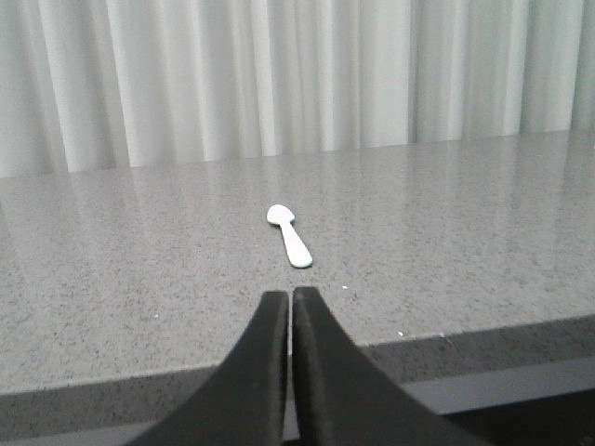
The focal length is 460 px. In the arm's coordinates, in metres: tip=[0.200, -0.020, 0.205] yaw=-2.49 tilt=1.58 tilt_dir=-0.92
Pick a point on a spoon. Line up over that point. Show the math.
Spoon: pixel (280, 216)
Where the gripper would land: below the picture
Error right in the picture ≈ -0.007 m
Error up in the picture ≈ 0.401 m
Picture right, in the arm's axes = (cos(yaw), sin(yaw)) = (cos(-2.49), sin(-2.49)) = (-0.795, -0.606)
Picture up, in the arm's axes = (-sin(yaw), cos(yaw)) = (0.606, -0.795)
Move = error right * picture right + error up * picture up = -0.007 * (-0.795, -0.606) + 0.401 * (0.606, -0.795) = (0.249, -0.315) m
New position = tip + move = (0.200, -0.020) + (0.249, -0.315) = (0.449, -0.335) m
Length of the move = sqrt(0.249^2 + (-0.315)^2) = 0.402 m
Lined up to begin with (within 0.02 m)? 0.402 >= 0.02, so no
